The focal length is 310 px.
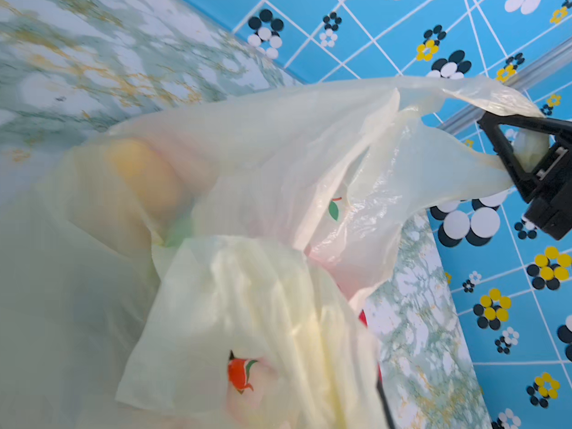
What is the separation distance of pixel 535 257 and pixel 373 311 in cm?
45.0

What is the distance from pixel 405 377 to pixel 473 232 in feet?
1.466

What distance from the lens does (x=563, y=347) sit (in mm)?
557

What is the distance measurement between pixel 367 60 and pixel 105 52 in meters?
0.491

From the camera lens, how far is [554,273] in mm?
587

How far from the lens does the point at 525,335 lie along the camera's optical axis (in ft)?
2.027

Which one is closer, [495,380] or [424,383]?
[424,383]

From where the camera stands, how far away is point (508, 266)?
0.667m

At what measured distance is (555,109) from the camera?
62.6 centimetres

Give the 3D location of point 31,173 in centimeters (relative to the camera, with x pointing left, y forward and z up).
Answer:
(21.1, 31.9, 3.5)

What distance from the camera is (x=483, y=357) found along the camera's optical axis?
2.245ft

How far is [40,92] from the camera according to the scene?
0.348 metres

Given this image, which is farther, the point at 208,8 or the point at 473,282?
the point at 473,282

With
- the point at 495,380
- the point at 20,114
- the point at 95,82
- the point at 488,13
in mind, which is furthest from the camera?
the point at 495,380

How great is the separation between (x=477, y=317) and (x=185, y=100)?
780 millimetres

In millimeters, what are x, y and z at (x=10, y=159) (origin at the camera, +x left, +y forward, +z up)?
(223, 315, 45)

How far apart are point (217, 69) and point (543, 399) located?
0.888 m

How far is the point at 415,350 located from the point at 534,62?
731 mm

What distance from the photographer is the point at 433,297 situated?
66.4 centimetres

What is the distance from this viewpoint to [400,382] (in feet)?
1.613

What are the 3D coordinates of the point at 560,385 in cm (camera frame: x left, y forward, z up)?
(-57.8, 55.3, -34.4)

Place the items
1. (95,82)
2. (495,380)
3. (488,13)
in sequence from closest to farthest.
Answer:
(95,82), (488,13), (495,380)

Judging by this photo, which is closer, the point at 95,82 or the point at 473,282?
the point at 95,82
